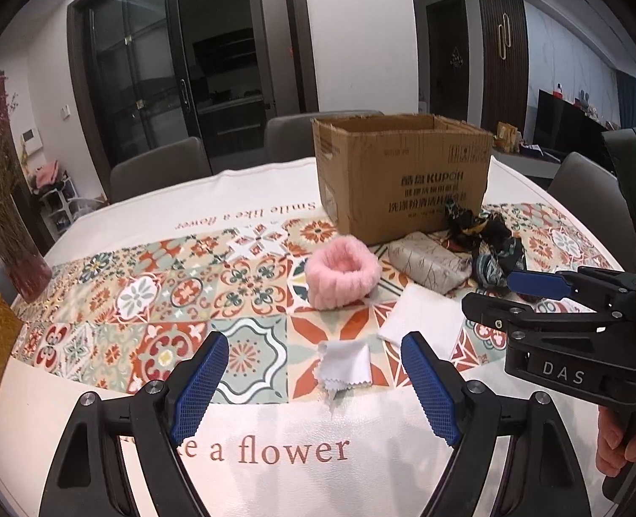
Which has the larger depth value, the spot at (365, 83) or the small white cloth seen at (345, 359)?
Answer:
The spot at (365, 83).
In terms of distance to the camera, which is greater: the spot at (159, 145) or the spot at (350, 258)?
Answer:
The spot at (159, 145).
How far does the camera sit from the spot at (308, 46)?
Answer:
Roughly 1.022 m.
Tell me the distance from the camera to the spot at (450, 405).
Answer:
Roughly 0.065 m.
How far from the small white cloth seen at (345, 359) is the spot at (308, 46)?
Answer:
Roughly 1.448 m.
If I drew a straight line from the spot at (365, 83) to the spot at (350, 258), how long would it be?
Answer:
Roughly 1.339 m.
